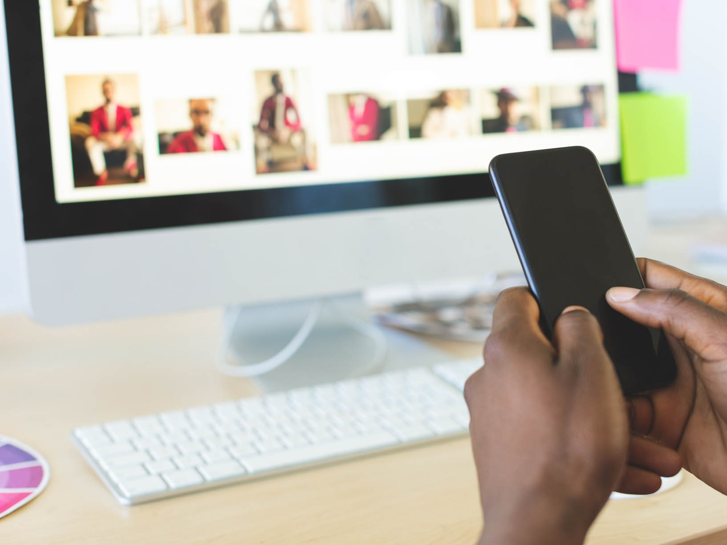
[request] Is the black smartphone at x=578, y=254's width under 10 cm? Yes or no?
[reply] Yes
[request] Which is the more distant of the keyboard key at x=319, y=451 and the monitor stand at x=324, y=343? Answer in a sentence.
[reply] Between the keyboard key at x=319, y=451 and the monitor stand at x=324, y=343, the greater distance from the camera belongs to the monitor stand.
[request] How far into the scene is the white keyboard at x=275, y=430, counting from the camera? No need to be exact. Answer in a sentence.
[reply] As far as I can tell, the white keyboard at x=275, y=430 is 76 cm from the camera.
[request] Longest side of the keyboard key at x=319, y=451 — how long? No need to be exact. Answer in a sentence.
[reply] Physically, the keyboard key at x=319, y=451 is about 9 cm in length.
